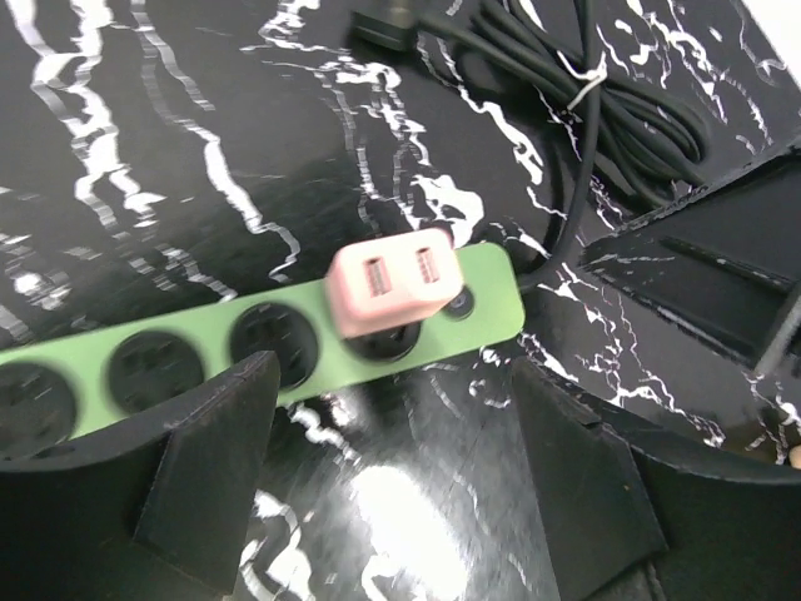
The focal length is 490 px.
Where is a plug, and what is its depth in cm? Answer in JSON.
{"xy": [388, 282], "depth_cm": 16.0}
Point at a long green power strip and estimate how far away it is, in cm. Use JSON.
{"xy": [79, 357], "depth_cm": 17.9}
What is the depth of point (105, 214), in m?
0.21
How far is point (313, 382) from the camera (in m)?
0.20
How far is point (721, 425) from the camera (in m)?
0.28
